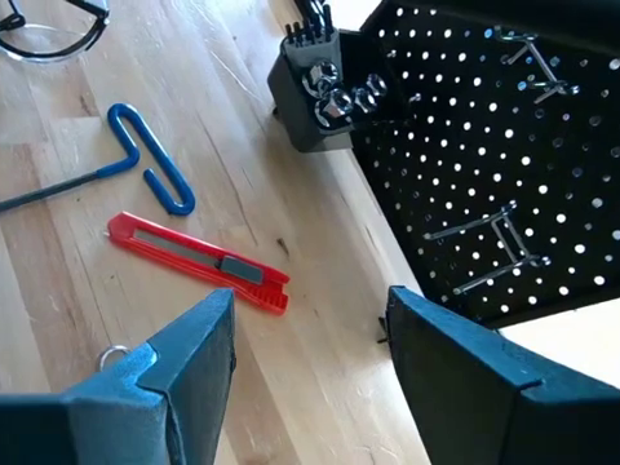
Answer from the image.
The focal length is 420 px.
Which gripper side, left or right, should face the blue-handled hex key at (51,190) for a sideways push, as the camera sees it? Left.
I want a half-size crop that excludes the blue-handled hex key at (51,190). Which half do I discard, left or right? Left.
